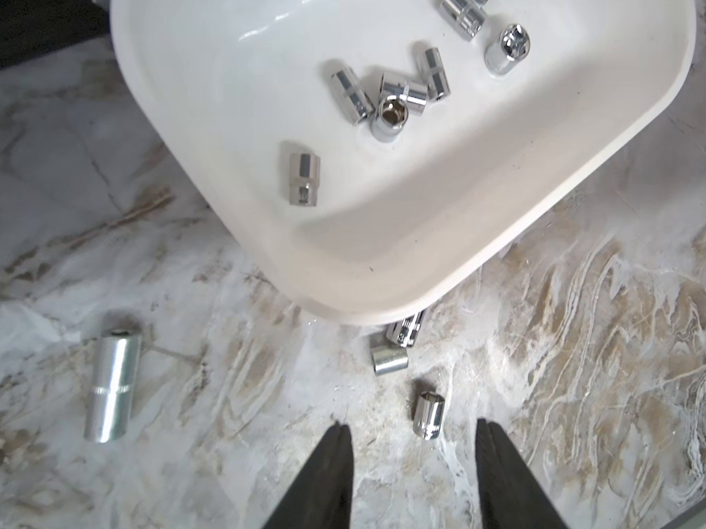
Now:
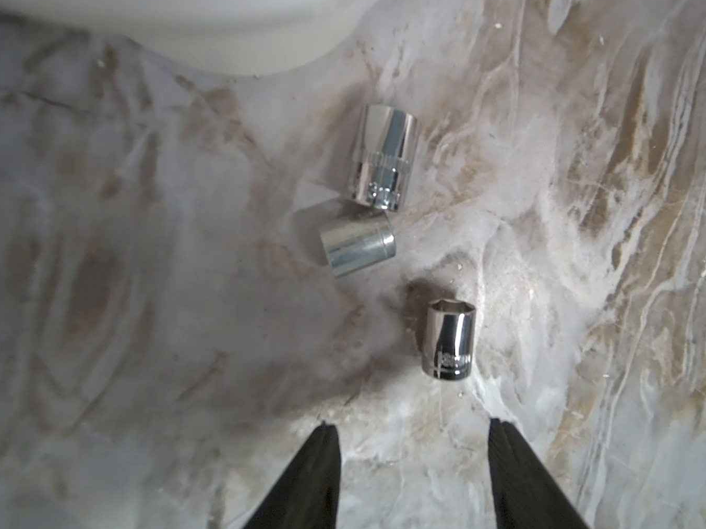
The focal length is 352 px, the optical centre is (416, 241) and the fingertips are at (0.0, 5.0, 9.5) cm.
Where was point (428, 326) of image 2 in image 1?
[418, 406]
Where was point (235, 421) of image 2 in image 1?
[309, 445]
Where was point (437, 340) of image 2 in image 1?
[421, 414]
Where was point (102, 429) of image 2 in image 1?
[246, 439]
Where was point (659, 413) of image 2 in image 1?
[555, 481]
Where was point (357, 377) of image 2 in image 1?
[376, 429]
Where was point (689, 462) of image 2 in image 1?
[576, 519]
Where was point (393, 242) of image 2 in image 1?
[407, 361]
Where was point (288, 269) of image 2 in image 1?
[351, 366]
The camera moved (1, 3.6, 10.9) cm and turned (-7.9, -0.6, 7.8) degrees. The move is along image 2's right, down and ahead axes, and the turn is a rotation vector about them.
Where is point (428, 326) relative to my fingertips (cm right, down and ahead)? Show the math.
Match in image 1: (418, 406)
Lens distortion: small, but non-square pixels can throw off triangulation
Depth: about 11.2 cm
Right of the camera: about 0.4 cm
Down from the camera: about 2.5 cm
From the fingertips = (right, down, depth) - fingertips = (0.4, 2.5, 11.2) - (0.0, 5.0, 9.5) = (0.4, -2.5, 1.7) cm
Between the fingers? no
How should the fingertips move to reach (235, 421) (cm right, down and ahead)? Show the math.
Match in image 1: (309, 445)
Lens distortion: small
With the camera's turn undone = (309, 445) rotated by (7.9, 0.6, -7.8) degrees = (344, 395)
Disparity in x = 344 - 235 = 109 px
Pixels from centre = 344 - 416 = -72 px
Depth = (focal length * move right - pixels from centre * move ahead) / disparity = (352 * 1 - (-72) * 10.9) / 109 = (352 - (-784.8)) / 109 = 1136.8 / 109 = 10.4 cm
Right of the camera: about -5.3 cm
Down from the camera: about 5.0 cm
From the fingertips = (right, down, depth) - fingertips = (-5.3, 5.0, 10.4) - (0.0, 5.0, 9.5) = (-5.3, 0.0, 0.9) cm
Between the fingers? no
